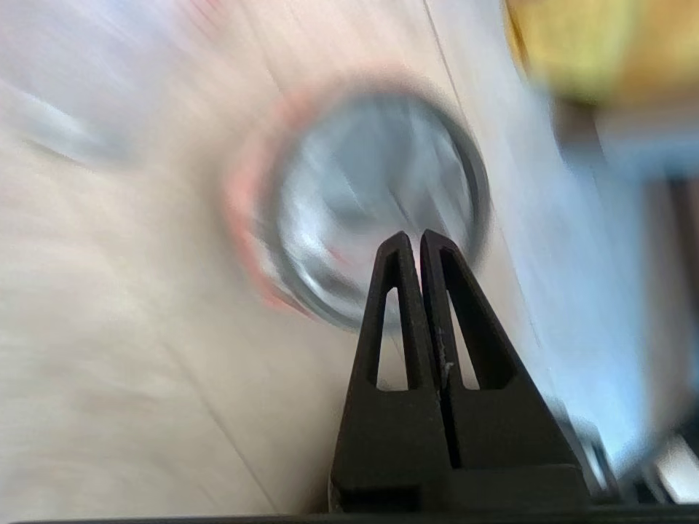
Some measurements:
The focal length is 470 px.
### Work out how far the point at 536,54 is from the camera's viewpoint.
About 85.6 cm

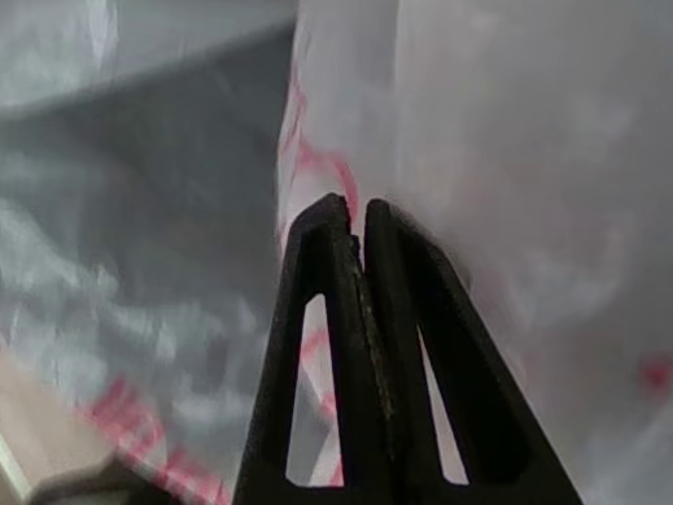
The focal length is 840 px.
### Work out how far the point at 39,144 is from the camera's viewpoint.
About 24.4 cm

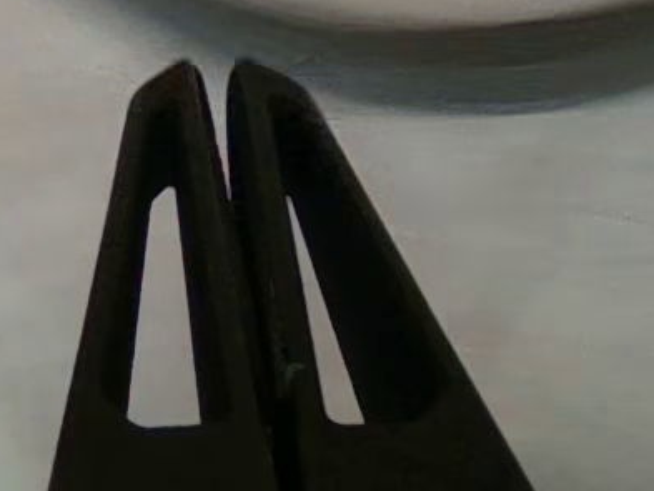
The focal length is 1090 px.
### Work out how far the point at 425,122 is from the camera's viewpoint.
About 34.5 cm

